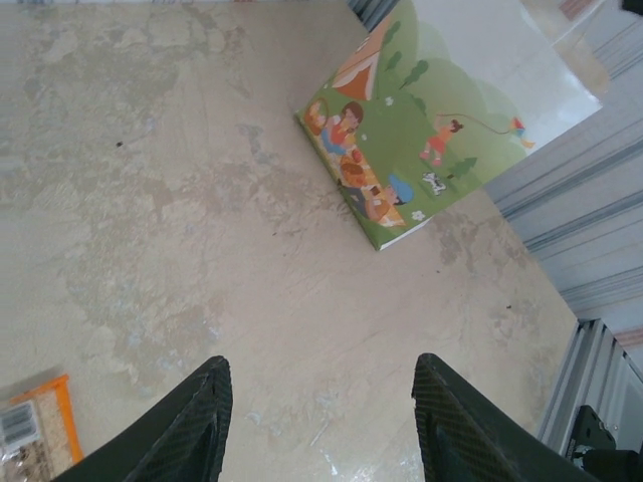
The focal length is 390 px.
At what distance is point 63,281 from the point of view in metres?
0.293

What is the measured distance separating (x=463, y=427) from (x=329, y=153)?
42.5cm

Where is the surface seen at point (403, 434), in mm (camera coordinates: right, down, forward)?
(87, 198, 393)

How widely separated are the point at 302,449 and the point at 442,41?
0.367m

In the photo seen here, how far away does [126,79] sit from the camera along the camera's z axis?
0.397 m

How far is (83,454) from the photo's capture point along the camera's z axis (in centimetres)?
25.8

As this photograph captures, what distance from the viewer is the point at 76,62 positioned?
1.231 feet

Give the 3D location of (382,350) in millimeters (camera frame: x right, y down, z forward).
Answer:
(70, 122, 424)

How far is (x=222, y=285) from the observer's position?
1.178ft

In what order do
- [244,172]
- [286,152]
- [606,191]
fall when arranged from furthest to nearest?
[606,191] > [286,152] > [244,172]

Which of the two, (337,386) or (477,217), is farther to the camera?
(477,217)

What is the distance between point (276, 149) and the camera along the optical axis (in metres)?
0.466

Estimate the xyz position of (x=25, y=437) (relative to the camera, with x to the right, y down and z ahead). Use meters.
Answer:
(-0.177, 0.121, 0.236)

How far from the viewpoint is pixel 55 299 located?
286 mm

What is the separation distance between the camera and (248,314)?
14.20 inches

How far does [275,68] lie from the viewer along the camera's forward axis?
0.527 meters

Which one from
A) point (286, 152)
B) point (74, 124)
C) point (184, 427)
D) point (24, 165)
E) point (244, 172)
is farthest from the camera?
point (286, 152)

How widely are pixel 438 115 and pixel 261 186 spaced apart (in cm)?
19.5

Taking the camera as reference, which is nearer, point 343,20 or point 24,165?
point 24,165

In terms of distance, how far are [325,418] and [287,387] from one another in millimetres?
46

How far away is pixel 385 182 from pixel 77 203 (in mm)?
292

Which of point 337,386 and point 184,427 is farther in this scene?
point 337,386

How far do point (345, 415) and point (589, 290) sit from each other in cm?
58.5
